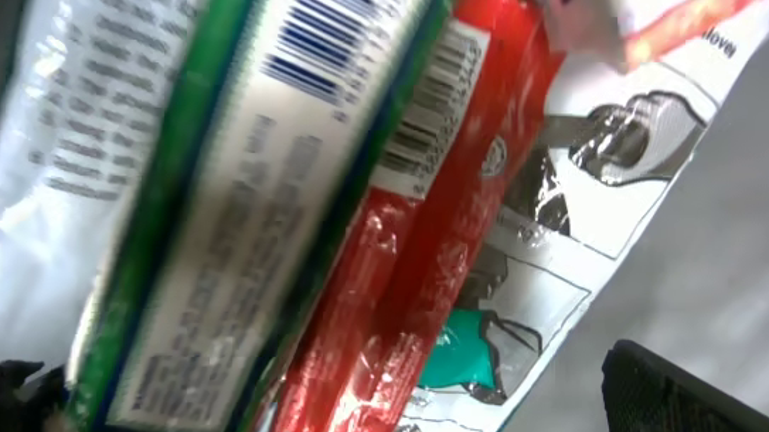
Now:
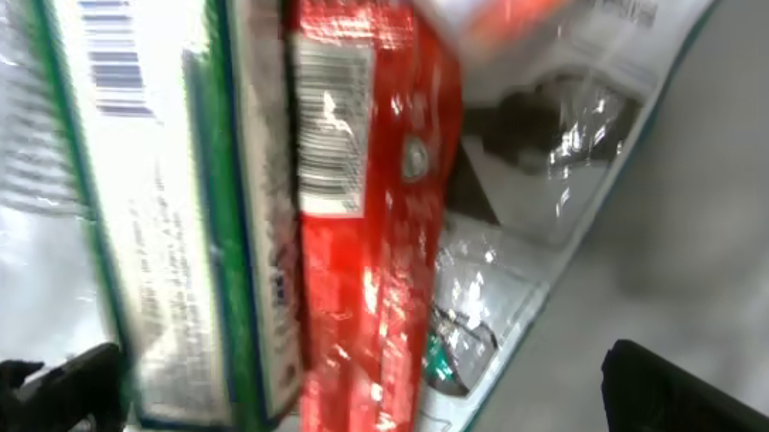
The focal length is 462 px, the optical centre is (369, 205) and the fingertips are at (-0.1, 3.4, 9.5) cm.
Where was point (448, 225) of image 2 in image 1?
[519, 234]
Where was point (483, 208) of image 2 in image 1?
[557, 217]
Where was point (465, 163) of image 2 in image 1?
[549, 169]
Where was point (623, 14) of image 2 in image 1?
[712, 45]
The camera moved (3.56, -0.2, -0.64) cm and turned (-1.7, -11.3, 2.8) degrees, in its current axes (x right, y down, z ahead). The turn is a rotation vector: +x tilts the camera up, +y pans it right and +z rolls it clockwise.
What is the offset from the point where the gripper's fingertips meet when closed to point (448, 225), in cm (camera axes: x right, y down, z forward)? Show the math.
In image 1: (519, 234)
Lens distortion: small
With the camera's turn undone = (519, 234) rotated by (1.7, 11.3, -2.8) degrees = (629, 212)
Disparity in x = 629 - 448 = 181 px
Pixels from centre = 629 - 369 = 260 px
Depth = (focal length * move right - pixels from centre * move ahead) / disparity = (462 * 3.56 - 260 * (-0.64)) / 181 = (1644.72 - (-166.4)) / 181 = 1811.12 / 181 = 10.0 cm
Right of the camera = (x - centre x) * depth / focal length = (448 - 369) * 10.0 / 462 = 1.7 cm
Down from the camera = (y - centre y) * depth / focal length = (225 - 205) * 10.0 / 462 = 0.4 cm
Offset = (right, down, depth) - fingertips = (1.7, 0.4, 10.0) - (-0.1, 3.4, 9.5) = (1.8, -3.0, 0.5) cm
Between the fingers? no
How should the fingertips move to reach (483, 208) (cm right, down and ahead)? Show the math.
In image 1: (557, 217)
Lens distortion: small
With the camera's turn undone = (557, 217) rotated by (1.7, 11.3, -2.8) degrees = (674, 191)
Disparity in x = 674 - 483 = 191 px
Pixels from centre = 674 - 369 = 305 px
Depth = (focal length * move right - pixels from centre * move ahead) / disparity = (462 * 3.56 - 305 * (-0.64)) / 191 = (1644.72 - (-195.2)) / 191 = 1839.92 / 191 = 9.6 cm
Right of the camera = (x - centre x) * depth / focal length = (483 - 369) * 9.6 / 462 = 2.4 cm
Down from the camera = (y - centre y) * depth / focal length = (208 - 205) * 9.6 / 462 = 0.1 cm
Offset = (right, down, depth) - fingertips = (2.4, 0.1, 9.6) - (-0.1, 3.4, 9.5) = (2.5, -3.3, 0.1) cm
Between the fingers? no
